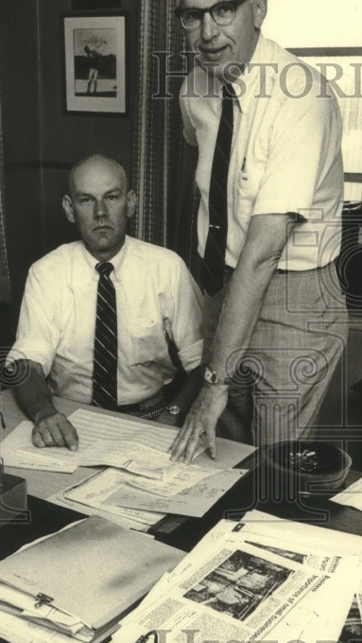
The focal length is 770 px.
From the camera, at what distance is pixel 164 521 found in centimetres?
135

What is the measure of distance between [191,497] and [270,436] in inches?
35.8

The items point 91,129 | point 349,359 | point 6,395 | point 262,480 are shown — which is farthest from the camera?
point 91,129

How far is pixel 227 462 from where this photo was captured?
5.23 feet

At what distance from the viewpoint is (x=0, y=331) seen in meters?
3.86

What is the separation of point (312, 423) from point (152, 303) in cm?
61

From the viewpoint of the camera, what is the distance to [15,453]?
162 centimetres

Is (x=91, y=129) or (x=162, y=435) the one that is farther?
(x=91, y=129)

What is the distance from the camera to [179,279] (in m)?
2.37

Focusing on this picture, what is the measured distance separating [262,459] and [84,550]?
0.52 meters

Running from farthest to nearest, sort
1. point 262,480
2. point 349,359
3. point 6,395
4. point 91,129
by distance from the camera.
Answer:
point 91,129
point 349,359
point 6,395
point 262,480

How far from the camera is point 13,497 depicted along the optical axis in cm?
136

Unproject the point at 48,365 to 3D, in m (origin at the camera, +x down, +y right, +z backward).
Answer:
(0.12, -0.37, -2.17)

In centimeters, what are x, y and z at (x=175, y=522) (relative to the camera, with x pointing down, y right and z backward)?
(35, -1, -134)

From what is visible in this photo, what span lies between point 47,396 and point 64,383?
0.44 m

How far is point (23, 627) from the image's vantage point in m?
1.04

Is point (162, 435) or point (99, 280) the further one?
point (99, 280)

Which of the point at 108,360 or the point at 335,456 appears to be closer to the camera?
the point at 335,456

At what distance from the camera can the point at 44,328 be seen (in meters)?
2.24

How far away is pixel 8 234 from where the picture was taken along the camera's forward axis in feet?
12.5

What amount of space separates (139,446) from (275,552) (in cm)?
55

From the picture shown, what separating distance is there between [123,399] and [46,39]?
7.32ft

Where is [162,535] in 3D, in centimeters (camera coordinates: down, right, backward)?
(37, -3, -130)
